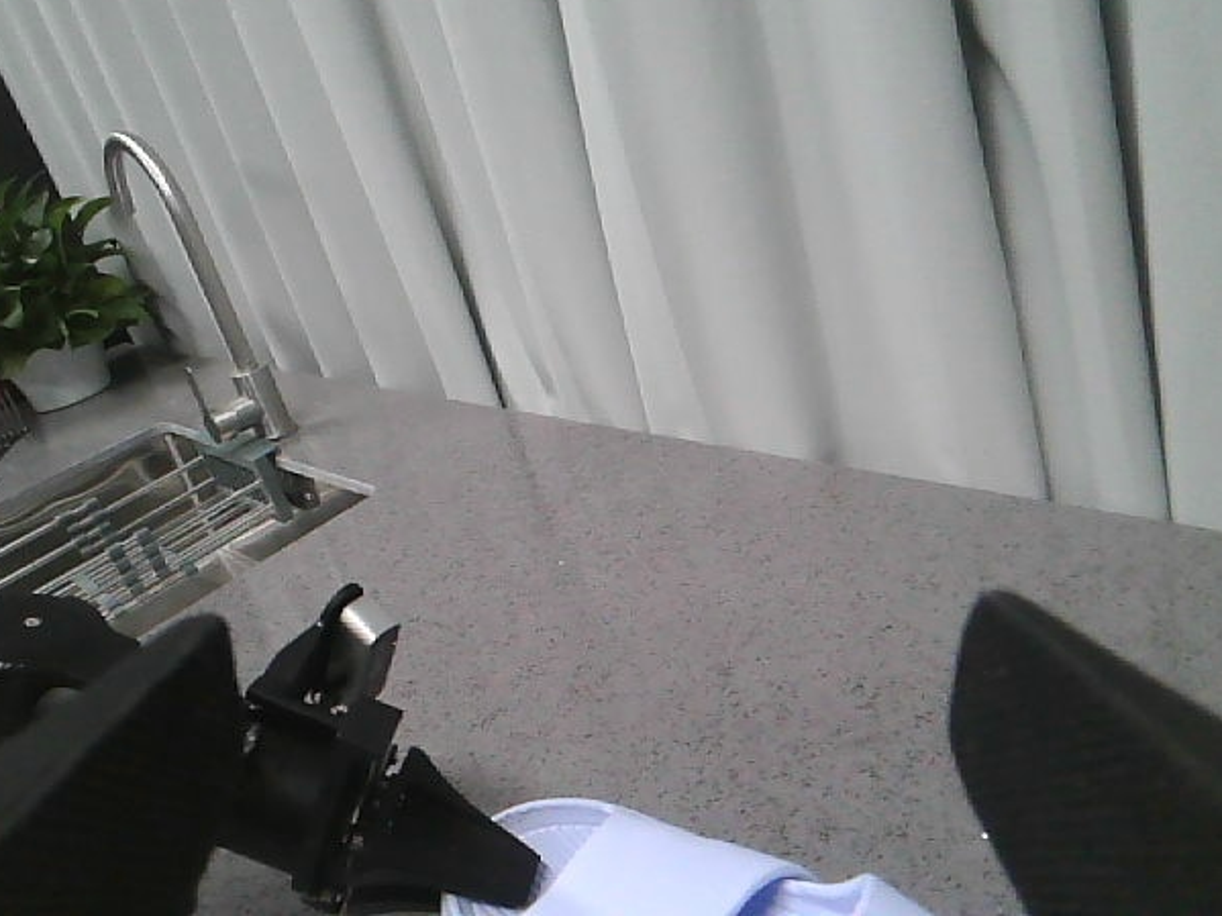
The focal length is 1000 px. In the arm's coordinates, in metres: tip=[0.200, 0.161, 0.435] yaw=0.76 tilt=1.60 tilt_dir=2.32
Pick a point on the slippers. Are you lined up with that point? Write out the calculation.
Slippers: pixel (653, 866)
Going straight down, the gripper lands: below the picture
Gap right in the picture ≈ -0.034 m
Gap up in the picture ≈ 0.204 m
Picture right, in the arm's axes = (cos(yaw), sin(yaw)) = (cos(0.76), sin(0.76)) = (0.725, 0.689)
Picture up, in the arm's axes = (-sin(yaw), cos(yaw)) = (-0.689, 0.725)
Move = gap right * picture right + gap up * picture up = -0.034 * (0.725, 0.689) + 0.204 * (-0.689, 0.725) = (-0.165, 0.124) m
Goal = tip + move = (0.200, 0.161) + (-0.165, 0.124) = (0.035, 0.285) m
Distance to move = sqrt((-0.165)^2 + 0.124^2) = 0.206 m
Lined up (within 0.02 m)? 0.206 >= 0.02, so no
